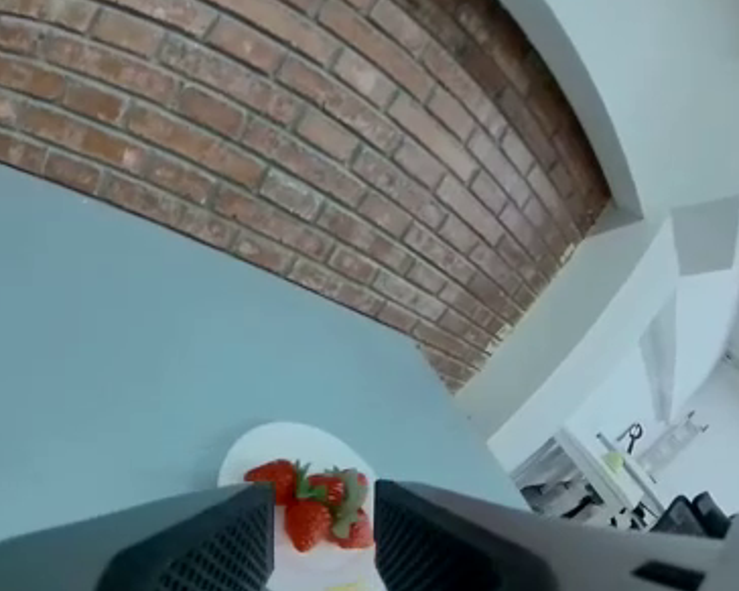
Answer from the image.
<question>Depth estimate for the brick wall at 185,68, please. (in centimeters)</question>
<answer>about 35.8 cm</answer>
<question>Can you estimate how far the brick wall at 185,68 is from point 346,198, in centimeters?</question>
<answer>about 33.8 cm</answer>
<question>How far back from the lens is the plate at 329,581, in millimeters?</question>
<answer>about 137 mm</answer>
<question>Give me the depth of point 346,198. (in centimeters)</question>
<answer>about 55.6 cm</answer>
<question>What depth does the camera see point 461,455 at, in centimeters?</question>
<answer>about 40.4 cm</answer>
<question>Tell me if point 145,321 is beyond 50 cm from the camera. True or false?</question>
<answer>false</answer>
